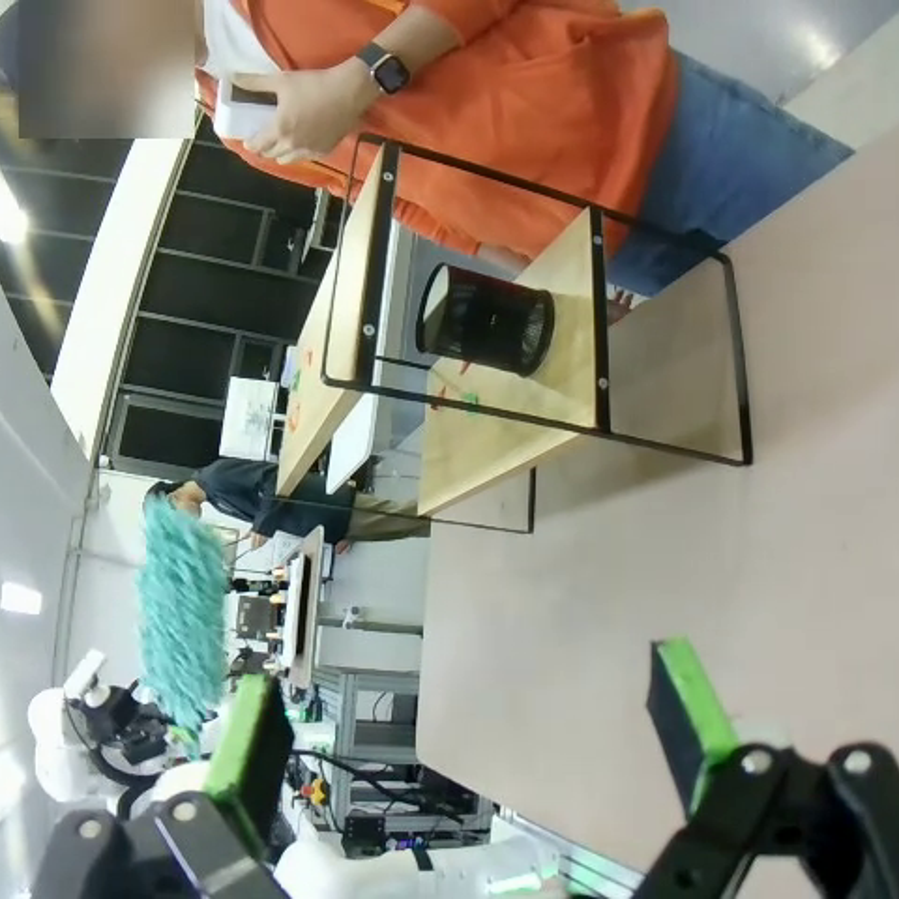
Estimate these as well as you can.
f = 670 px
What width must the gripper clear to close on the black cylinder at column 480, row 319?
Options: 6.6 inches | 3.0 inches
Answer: 3.0 inches
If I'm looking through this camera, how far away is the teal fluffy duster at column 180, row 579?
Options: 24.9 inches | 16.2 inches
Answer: 24.9 inches
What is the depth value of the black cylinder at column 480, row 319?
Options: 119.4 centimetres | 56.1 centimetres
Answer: 56.1 centimetres
